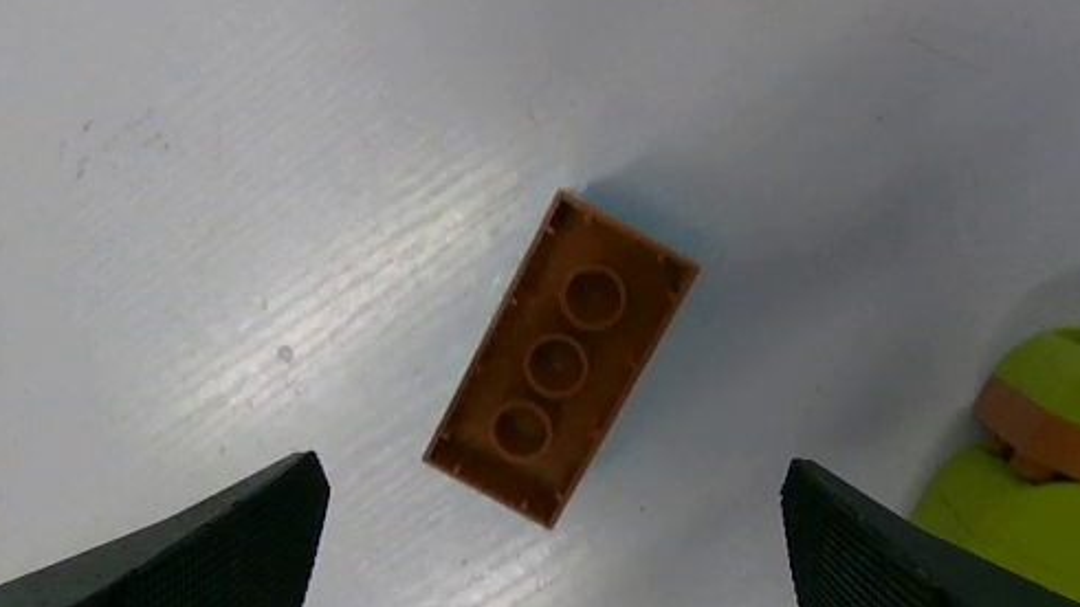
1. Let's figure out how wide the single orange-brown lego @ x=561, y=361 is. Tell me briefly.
Approximately 1.2 inches.
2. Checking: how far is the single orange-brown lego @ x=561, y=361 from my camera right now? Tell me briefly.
Estimated at 6.9 inches.
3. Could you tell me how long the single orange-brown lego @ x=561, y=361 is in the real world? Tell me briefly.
around 2.5 inches
